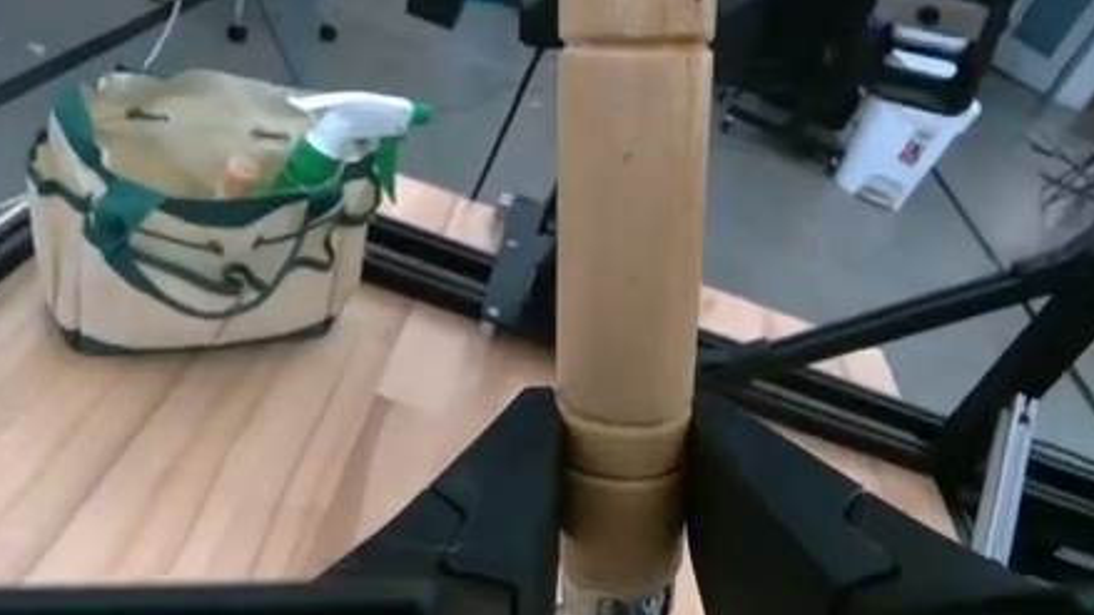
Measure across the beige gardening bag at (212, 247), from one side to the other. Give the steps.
Physical span ~ 17.9 cm
Edges: (207, 72), (215, 344)
Span in the image = sqrt((215 - 207)**2 + (344 - 72)**2) = 272 px
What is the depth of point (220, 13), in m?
2.942
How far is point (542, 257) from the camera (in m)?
0.685
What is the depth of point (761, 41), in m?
0.231
